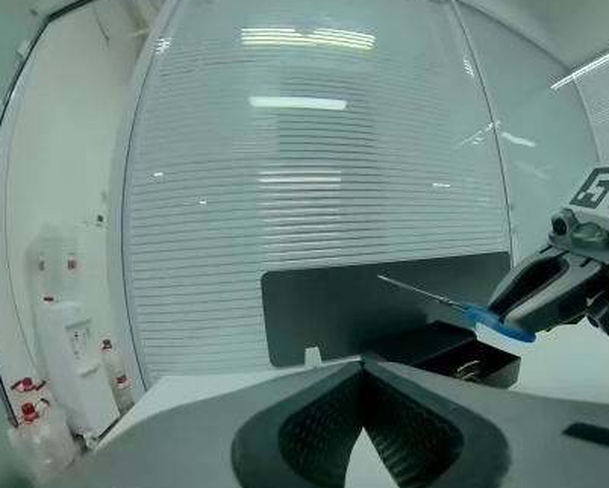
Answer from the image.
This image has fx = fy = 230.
Measured from the camera, the black box at pixel [452, 358] is 38.4 centimeters away.
The distance from the camera to the surface at [503, 179] minus the distance to the grey panel at pixel [353, 309] comes out to 9.7 centimeters.
The range from the camera to the surface at [412, 452] is 5.8 centimeters.
